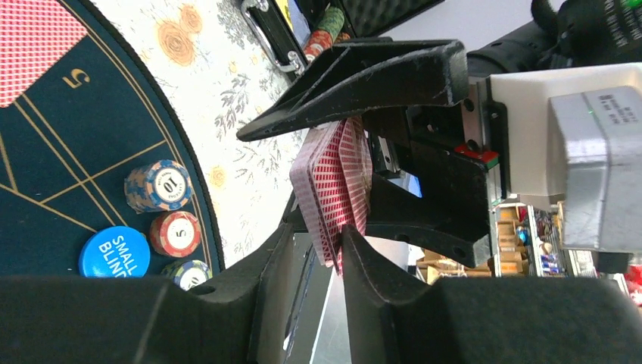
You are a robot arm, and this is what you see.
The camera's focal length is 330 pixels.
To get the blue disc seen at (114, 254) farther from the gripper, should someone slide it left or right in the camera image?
left
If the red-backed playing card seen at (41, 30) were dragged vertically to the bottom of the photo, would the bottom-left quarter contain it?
yes
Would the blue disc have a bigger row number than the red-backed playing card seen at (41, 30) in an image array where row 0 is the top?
yes
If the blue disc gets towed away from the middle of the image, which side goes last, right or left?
right
